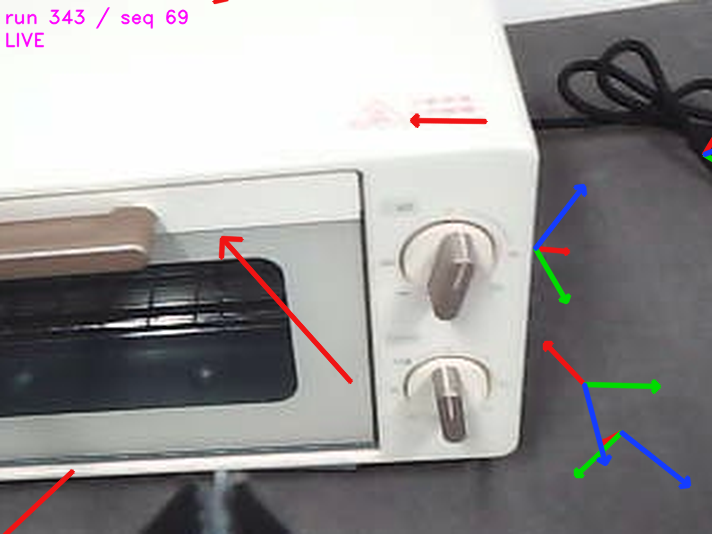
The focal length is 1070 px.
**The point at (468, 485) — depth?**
20.9 inches

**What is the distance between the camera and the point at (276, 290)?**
17.1 inches

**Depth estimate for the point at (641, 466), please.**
21.1 inches

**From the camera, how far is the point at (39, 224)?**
15.6 inches

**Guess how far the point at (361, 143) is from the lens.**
15.7 inches

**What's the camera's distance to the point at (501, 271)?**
16.9 inches

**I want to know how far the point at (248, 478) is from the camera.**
21.0 inches

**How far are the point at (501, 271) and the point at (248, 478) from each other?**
7.3 inches

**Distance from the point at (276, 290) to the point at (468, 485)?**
6.3 inches

